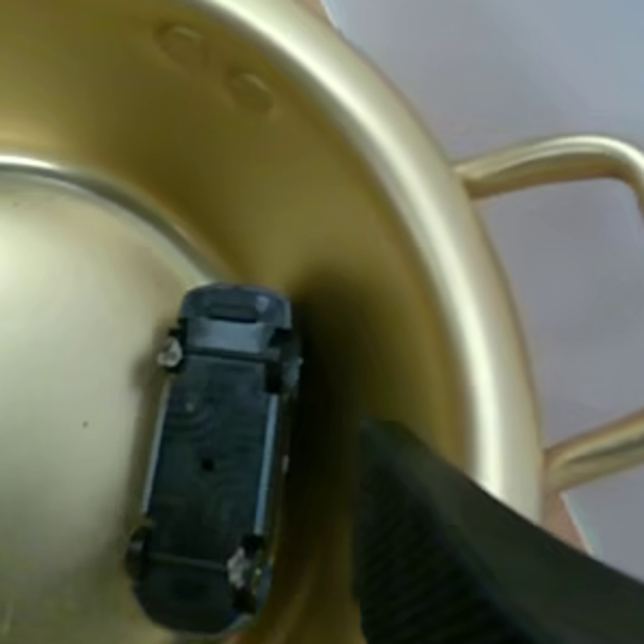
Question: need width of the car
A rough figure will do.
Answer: From the image, the width of the car is estimated at 26 millimetres.

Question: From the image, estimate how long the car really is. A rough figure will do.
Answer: Physically, the car is about 66 millimetres in length.

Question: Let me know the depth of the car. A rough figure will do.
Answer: The car lies at roughly 162 millimetres from the camera.

